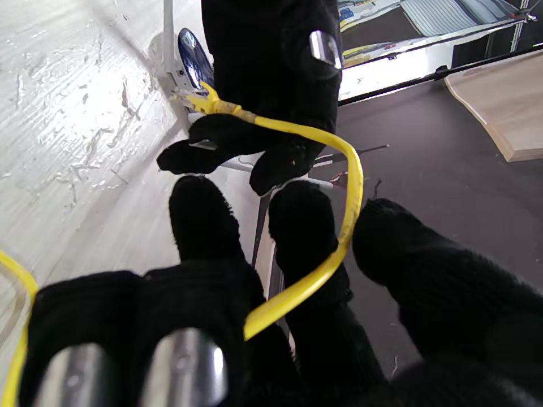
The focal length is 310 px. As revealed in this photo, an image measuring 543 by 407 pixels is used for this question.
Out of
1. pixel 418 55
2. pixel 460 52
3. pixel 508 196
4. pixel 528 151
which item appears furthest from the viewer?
pixel 460 52

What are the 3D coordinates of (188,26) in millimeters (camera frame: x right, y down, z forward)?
(-140, -300, 523)

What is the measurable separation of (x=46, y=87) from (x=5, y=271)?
14.0cm

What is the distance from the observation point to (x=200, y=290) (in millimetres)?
62

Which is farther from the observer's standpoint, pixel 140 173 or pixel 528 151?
pixel 528 151

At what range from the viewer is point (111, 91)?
0.306 metres

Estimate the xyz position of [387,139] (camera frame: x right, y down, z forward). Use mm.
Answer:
(313, -174, 835)

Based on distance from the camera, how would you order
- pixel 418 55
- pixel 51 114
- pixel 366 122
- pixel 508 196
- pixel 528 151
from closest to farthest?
pixel 51 114, pixel 508 196, pixel 528 151, pixel 366 122, pixel 418 55

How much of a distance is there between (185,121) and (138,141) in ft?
0.410

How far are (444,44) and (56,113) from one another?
68.34 inches

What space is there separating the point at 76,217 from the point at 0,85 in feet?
0.334

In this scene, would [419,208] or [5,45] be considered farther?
[419,208]

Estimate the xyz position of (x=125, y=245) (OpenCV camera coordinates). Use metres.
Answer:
(-0.137, 0.040, 0.290)

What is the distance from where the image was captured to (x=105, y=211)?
10.74 inches

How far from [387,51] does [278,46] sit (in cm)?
157.6

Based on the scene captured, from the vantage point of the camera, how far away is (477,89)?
2.867 ft

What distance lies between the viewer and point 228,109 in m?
0.199

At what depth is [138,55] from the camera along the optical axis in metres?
0.363

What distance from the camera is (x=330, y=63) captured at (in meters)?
0.174

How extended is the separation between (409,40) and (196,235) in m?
1.783

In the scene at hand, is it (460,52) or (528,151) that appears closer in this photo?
(528,151)

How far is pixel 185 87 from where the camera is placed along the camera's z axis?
443 mm

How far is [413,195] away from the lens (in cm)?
65.8
